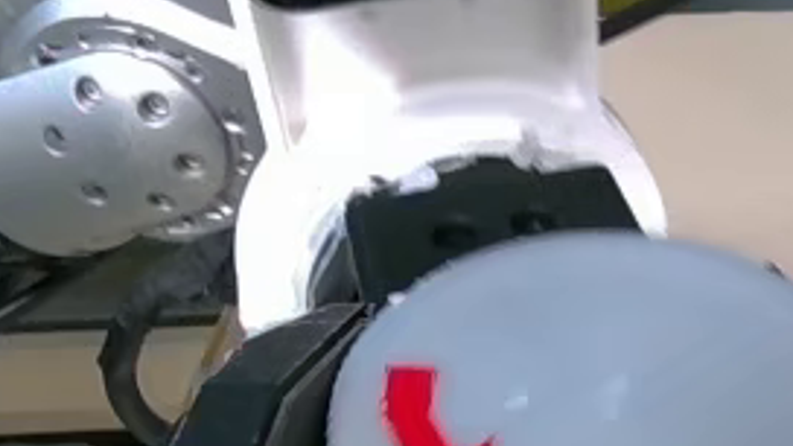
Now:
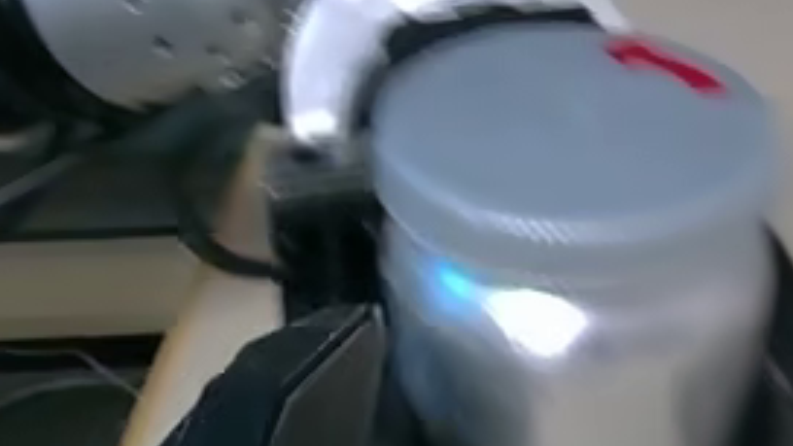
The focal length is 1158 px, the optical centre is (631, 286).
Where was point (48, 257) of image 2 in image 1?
[58, 350]
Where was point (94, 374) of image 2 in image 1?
out of view
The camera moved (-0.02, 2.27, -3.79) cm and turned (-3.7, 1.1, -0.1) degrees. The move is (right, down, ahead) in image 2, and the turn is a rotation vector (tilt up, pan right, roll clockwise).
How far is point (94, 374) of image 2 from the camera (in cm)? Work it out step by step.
In image 1: out of view, so can't triangulate
Estimated depth ~ 140.9 cm
